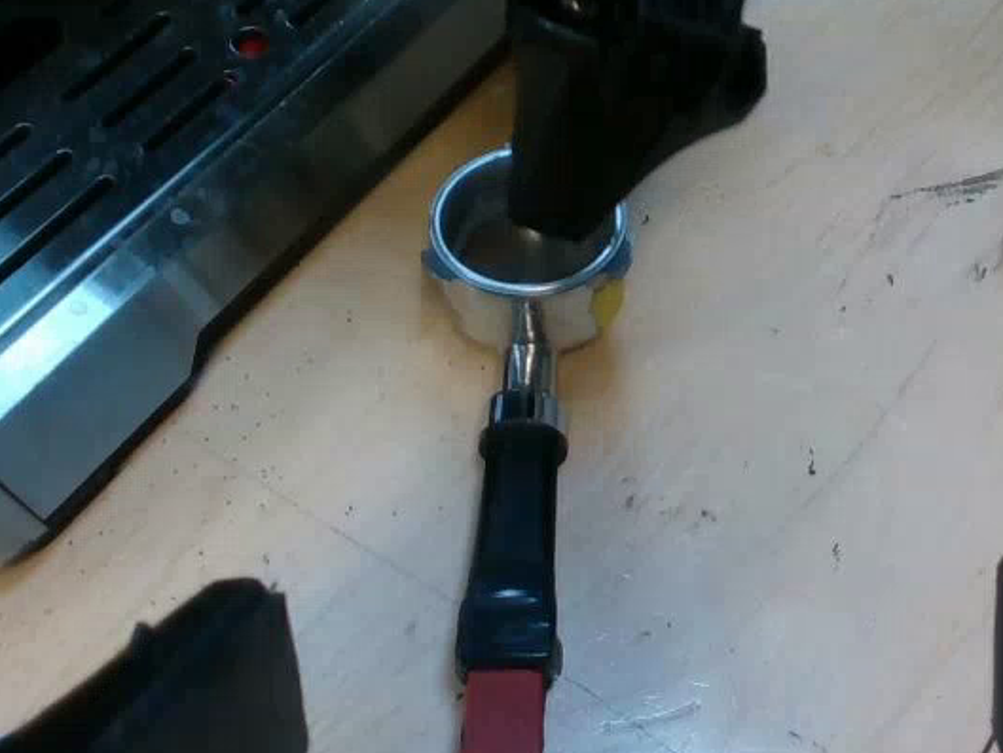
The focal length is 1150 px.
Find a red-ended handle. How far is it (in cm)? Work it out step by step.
Pixel: (503, 702)
Edges: (461, 744), (540, 751)
Apparent span = √((540 - 461)² + (751 - 744)²) = 79 px
Real span ≈ 1.9 cm
Distance = focal length · real span / apparent span = 1150 · 1.9 / 79 = 27.7 cm
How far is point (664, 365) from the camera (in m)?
0.364
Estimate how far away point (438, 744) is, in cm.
30.4
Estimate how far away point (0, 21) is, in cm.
33.9
